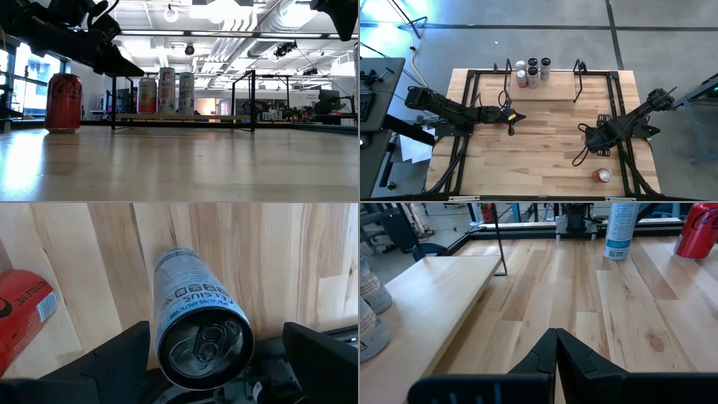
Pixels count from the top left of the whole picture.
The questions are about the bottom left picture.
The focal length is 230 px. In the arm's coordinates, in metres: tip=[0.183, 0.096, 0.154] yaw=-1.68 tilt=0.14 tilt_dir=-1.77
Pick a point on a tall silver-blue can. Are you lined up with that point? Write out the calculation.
Tall silver-blue can: pixel (196, 316)
Where the gripper would land: (218, 316)
Offset right in the picture ≈ -0.011 m
Offset up in the picture ≈ 0.001 m
Picture right, in the arm's axes = (cos(yaw), sin(yaw)) = (cos(-1.68), sin(-1.68)) = (-0.109, -0.994)
Picture up, in the arm's axes = (-sin(yaw), cos(yaw)) = (0.994, -0.109)
Move = offset right × picture right + offset up × picture up = -0.011 × (-0.109, -0.994) + 0.001 × (0.994, -0.109) = (0.002, 0.011) m
Goal = tip + move = (0.183, 0.096) + (0.002, 0.011) = (0.185, 0.107) m
Length of the move = √(0.002² + 0.011²) = 0.011 m
Lined up (within 0.02 m)? 0.011 < 0.02, so yes
